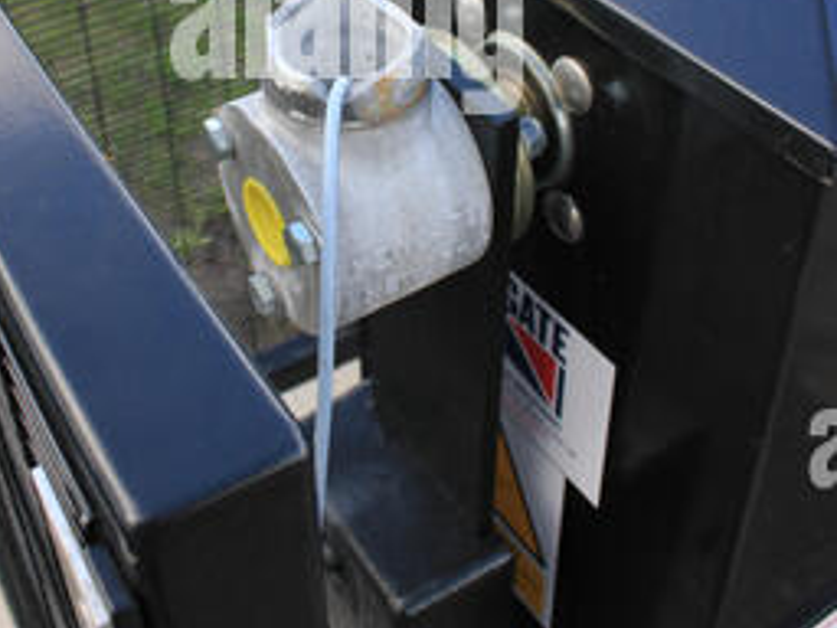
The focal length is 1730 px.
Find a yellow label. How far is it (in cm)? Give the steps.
Location: (266, 220)
Edge pixels: (250, 178), (282, 266)
Size in the image = √((282 - 250)² + (266 - 178)²) = 94 px
True size ≈ 5.0 cm
Distance = focal length · true size / size in the image = 1730 · 5.0 / 94 = 92.0 cm
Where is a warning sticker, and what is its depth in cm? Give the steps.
Location: (557, 387)
Edge pixels: (514, 276), (596, 505)
Size in the image = √((596 - 514)² + (505 - 276)²) = 243 px
True size ≈ 14.8 cm
Distance = focal length · true size / size in the image = 1730 · 14.8 / 243 = 105.4 cm
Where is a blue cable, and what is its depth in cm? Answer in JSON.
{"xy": [328, 371], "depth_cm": 81.0}
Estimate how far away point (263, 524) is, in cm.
60.4
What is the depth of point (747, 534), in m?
0.961
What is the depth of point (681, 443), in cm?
97.6
